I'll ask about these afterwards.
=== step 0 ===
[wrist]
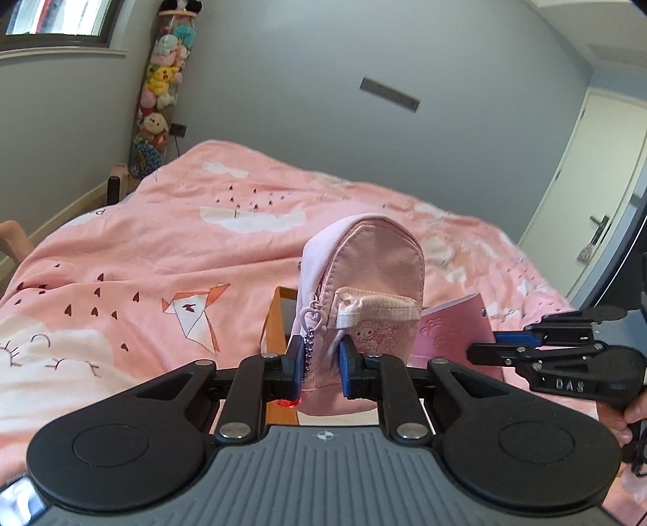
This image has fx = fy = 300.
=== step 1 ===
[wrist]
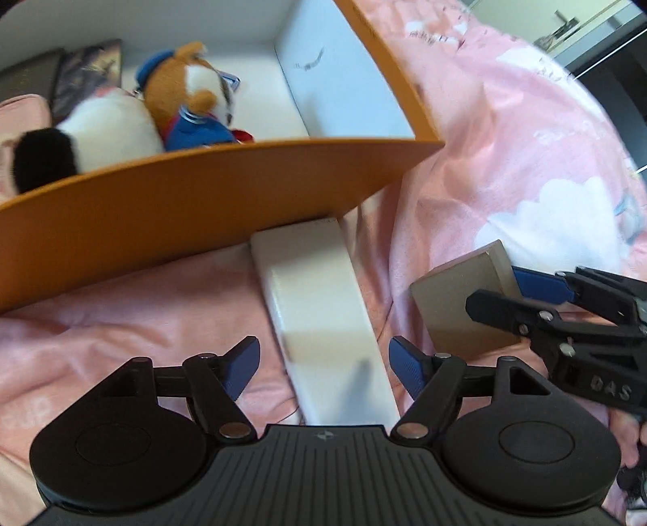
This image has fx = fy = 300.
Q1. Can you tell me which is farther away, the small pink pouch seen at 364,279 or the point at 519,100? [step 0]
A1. The point at 519,100

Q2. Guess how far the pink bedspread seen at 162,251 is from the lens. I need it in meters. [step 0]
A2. 0.43 metres

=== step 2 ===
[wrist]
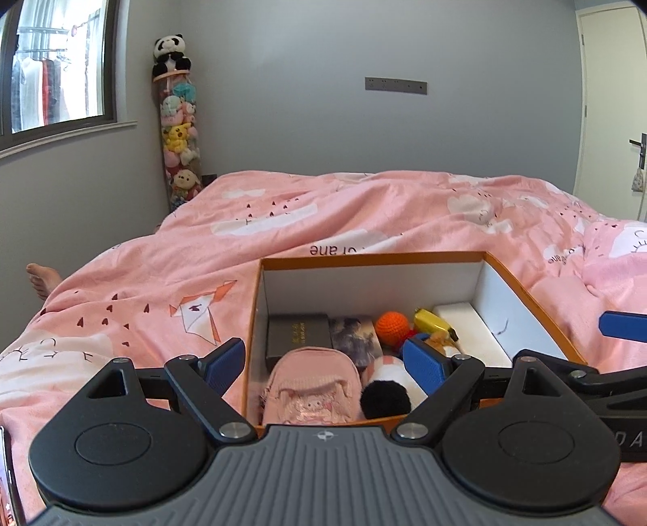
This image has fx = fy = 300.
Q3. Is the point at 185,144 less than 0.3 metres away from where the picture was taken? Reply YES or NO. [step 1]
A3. YES

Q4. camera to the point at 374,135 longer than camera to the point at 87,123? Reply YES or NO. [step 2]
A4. YES

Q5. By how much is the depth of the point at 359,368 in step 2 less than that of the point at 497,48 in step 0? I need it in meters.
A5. 1.18 metres

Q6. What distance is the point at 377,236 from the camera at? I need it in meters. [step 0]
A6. 0.14 metres

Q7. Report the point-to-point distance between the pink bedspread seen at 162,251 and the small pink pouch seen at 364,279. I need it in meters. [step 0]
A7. 0.40 metres

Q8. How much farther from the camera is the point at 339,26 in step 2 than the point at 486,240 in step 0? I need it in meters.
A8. 0.24 metres

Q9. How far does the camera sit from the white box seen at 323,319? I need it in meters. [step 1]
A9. 0.19 metres

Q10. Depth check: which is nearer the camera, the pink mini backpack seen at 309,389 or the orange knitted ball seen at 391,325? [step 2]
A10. The pink mini backpack

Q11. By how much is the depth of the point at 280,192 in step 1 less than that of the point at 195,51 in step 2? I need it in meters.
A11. 1.45 metres

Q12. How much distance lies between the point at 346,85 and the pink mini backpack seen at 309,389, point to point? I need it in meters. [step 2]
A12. 1.98 metres

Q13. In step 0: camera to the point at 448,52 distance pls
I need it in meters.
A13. 1.56 metres

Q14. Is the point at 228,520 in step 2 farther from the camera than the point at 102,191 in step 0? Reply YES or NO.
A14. NO

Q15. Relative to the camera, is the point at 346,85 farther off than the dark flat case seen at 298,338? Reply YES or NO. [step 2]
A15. YES

